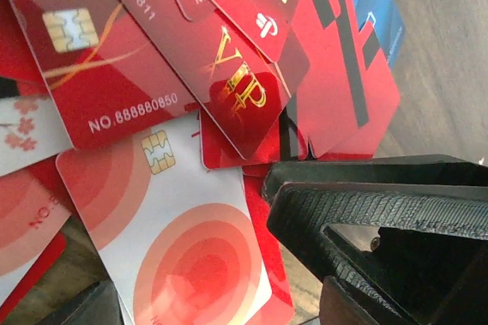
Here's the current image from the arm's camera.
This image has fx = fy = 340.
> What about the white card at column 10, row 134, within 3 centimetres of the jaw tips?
nope
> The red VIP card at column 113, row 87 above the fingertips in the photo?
yep
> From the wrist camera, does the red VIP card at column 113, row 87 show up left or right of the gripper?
left
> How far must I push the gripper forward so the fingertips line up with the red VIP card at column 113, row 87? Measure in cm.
~1.5 centimetres
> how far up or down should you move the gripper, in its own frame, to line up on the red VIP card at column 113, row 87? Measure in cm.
up: 5.7 centimetres
